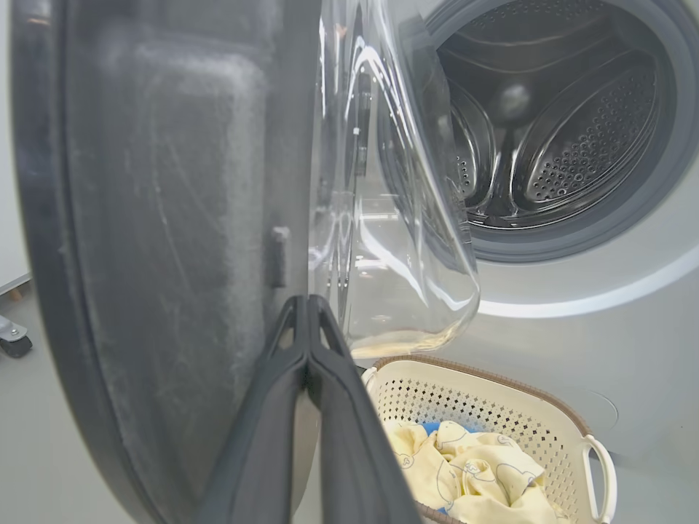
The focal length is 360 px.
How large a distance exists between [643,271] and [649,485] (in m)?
0.366

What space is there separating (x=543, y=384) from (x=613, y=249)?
9.04 inches

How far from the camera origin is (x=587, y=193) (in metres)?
0.469

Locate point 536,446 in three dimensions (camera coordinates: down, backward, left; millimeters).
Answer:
(265, -548, -266)

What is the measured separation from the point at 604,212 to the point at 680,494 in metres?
0.471

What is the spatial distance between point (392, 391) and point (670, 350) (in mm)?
365

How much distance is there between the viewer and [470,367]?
564 millimetres

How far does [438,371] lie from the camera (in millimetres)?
579

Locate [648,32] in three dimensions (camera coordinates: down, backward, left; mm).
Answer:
(-222, -359, -289)

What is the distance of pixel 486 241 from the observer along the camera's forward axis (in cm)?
52.0

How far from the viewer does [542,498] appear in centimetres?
44.2

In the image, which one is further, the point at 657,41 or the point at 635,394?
the point at 635,394

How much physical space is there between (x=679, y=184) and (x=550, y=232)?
133 mm

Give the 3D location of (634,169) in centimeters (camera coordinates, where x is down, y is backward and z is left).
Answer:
(-10.2, -42.0, -31.2)

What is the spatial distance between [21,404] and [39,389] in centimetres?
3.7

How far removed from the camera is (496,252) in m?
0.517

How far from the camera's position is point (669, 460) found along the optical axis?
0.621m

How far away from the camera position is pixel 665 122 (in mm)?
384

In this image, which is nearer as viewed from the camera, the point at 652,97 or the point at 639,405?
the point at 652,97

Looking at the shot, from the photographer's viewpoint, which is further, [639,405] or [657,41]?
[639,405]

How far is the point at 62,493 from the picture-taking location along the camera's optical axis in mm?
475
